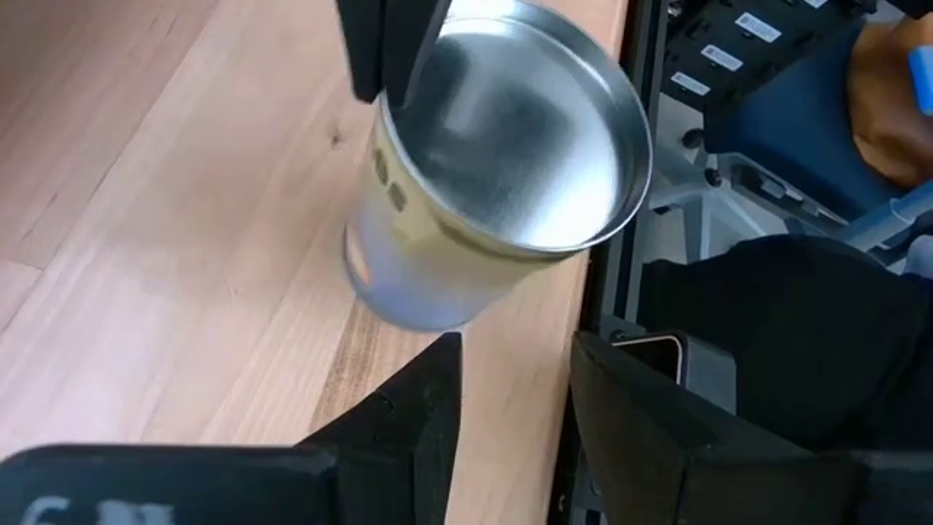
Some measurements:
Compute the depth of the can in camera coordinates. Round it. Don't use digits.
Ten centimetres
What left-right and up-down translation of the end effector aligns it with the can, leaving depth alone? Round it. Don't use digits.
Left: zero centimetres, then up: four centimetres
